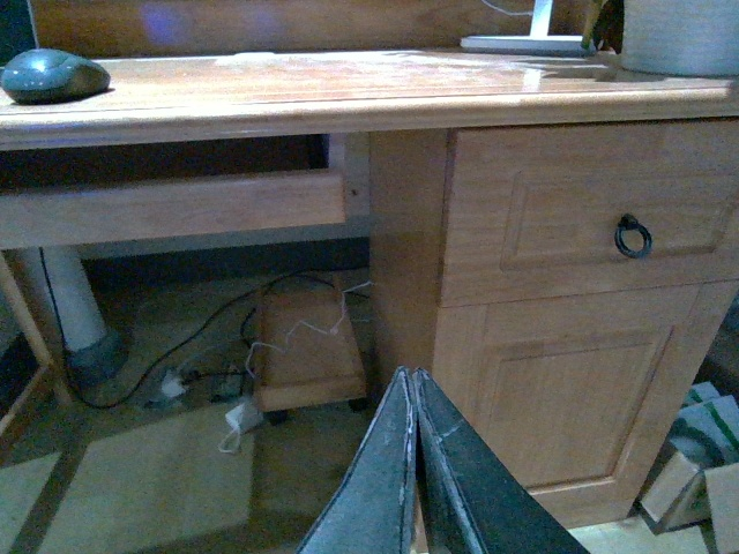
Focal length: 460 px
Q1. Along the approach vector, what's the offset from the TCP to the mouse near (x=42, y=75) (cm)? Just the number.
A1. 32.4

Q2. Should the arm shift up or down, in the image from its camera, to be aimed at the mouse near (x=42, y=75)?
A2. up

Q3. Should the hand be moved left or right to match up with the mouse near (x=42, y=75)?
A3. left

